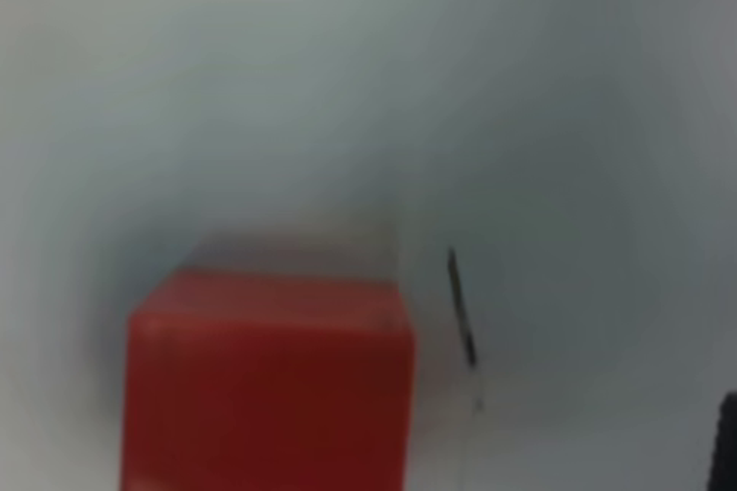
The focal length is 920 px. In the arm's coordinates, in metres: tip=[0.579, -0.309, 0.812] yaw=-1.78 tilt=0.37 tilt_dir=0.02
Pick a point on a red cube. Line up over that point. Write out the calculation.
Red cube: at (265, 423)
Spot straight below the gripper: (322, 439)
Gap right in the picture ~ -0.008 m
Gap up in the picture ~ 0.002 m
Picture right, in the arm's axes = (cos(yaw), sin(yaw)) = (cos(-1.78), sin(-1.78)) = (-0.208, -0.978)
Picture up, in the arm's axes = (-sin(yaw), cos(yaw)) = (0.978, -0.208)
Move = gap right * picture right + gap up * picture up = -0.008 * (-0.208, -0.978) + 0.002 * (0.978, -0.208) = (0.004, 0.007) m
Target = tip + move = (0.579, -0.309) + (0.004, 0.007) = (0.583, -0.302) m
Distance to move = sqrt(0.004**2 + 0.007**2) = 0.008 m
Lined up before moving (within 0.02 m)? 0.008 < 0.02, so yes
